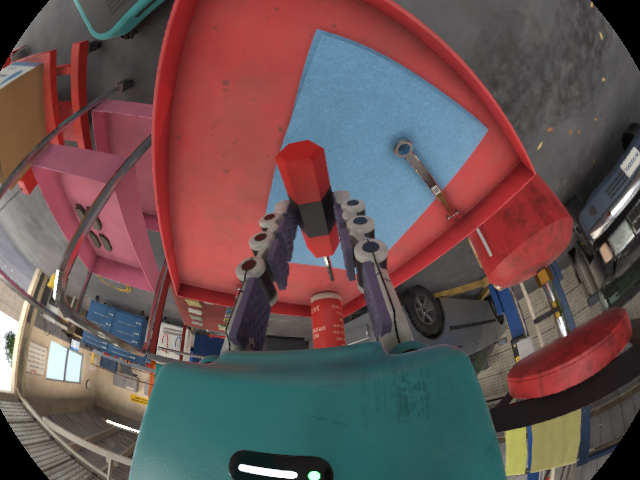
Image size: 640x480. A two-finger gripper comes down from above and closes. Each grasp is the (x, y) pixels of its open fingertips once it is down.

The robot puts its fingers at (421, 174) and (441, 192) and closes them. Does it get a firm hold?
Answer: No

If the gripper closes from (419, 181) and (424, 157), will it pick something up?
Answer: No

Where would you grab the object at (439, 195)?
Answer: [[422, 194], [444, 178]]

